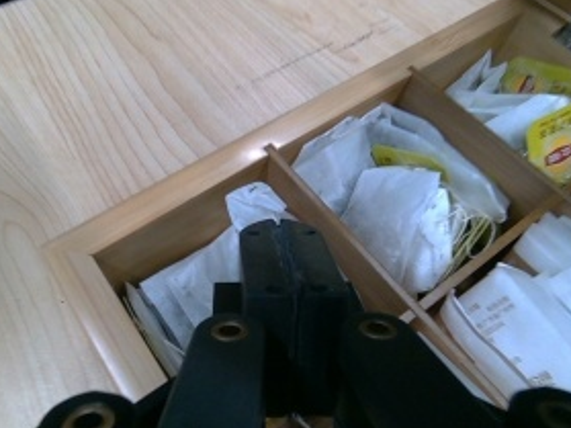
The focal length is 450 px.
point [269, 195] compared to point [265, 17], nearer:
point [269, 195]
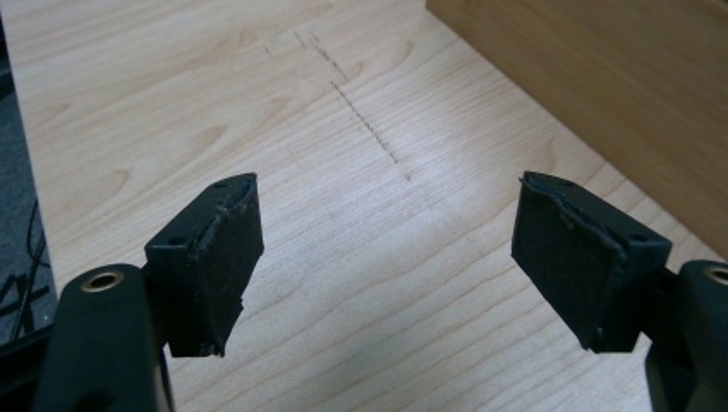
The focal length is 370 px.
point [445, 351] compared to point [639, 208], nearer:
point [445, 351]
